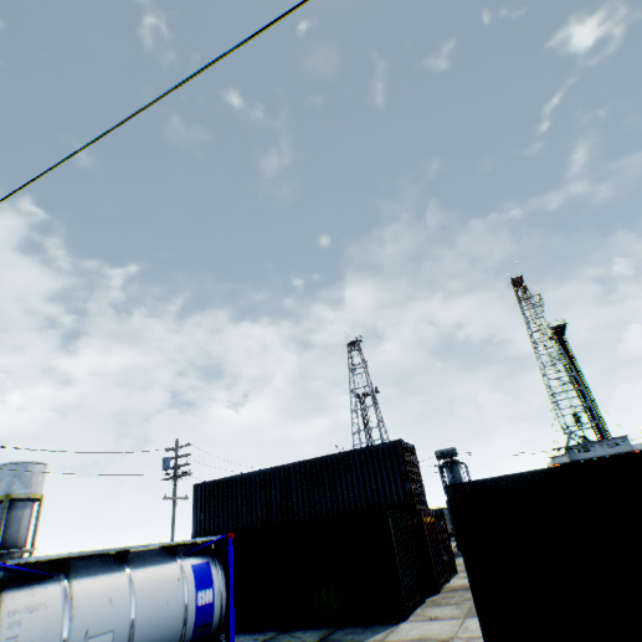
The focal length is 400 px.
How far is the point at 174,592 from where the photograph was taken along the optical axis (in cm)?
971

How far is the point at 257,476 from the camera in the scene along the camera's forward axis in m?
20.8

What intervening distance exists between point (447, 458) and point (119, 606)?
3014cm

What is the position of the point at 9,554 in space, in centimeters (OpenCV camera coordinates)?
(-2794, 2163, 3574)

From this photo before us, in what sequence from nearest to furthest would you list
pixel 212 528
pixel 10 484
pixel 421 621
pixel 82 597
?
pixel 82 597
pixel 421 621
pixel 212 528
pixel 10 484

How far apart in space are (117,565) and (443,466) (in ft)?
99.6

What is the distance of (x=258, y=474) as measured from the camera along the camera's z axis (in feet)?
68.3

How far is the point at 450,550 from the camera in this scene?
1966 cm

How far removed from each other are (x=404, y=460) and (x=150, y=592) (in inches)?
459

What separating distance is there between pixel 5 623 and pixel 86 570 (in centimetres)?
174

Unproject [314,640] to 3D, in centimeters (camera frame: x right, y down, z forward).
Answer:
(-16, 934, 1124)

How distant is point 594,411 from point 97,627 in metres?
61.3

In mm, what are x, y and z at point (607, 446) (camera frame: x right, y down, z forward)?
(34993, 16165, 47720)

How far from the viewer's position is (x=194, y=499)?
21.9 metres

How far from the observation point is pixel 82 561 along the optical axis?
858cm

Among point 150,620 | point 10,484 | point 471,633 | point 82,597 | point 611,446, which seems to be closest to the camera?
point 82,597

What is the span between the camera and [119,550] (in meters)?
9.37

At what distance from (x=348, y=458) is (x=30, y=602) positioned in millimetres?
13782

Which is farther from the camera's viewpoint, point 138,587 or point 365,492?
point 365,492

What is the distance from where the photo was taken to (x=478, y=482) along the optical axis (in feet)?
17.3

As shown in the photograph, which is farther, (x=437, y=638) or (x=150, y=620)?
(x=437, y=638)

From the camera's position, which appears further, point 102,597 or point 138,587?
point 138,587

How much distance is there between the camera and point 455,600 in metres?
13.6
